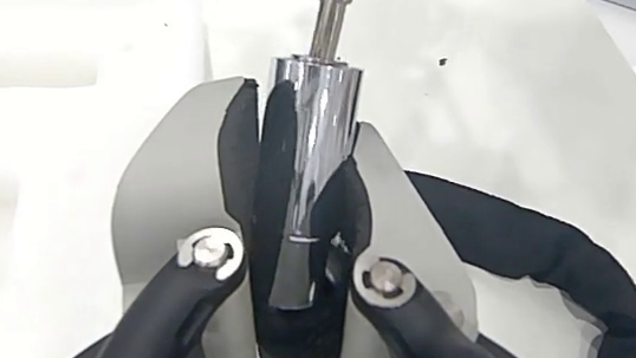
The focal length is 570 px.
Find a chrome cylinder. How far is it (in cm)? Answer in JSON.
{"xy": [324, 88], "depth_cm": 10.9}
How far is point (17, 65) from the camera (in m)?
0.270
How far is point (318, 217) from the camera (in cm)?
10.5
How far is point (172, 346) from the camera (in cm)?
7.9
